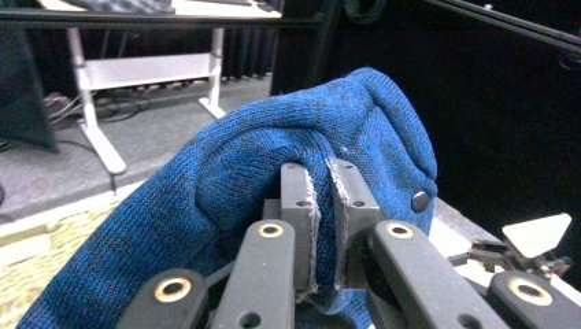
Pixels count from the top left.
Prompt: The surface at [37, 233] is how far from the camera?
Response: 33.2 cm

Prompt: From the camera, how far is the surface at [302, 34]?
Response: 157.6 cm

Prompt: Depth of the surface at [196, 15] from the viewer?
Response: 116.2 cm

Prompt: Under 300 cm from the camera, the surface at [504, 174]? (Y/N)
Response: Y

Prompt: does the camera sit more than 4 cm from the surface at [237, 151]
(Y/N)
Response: Y

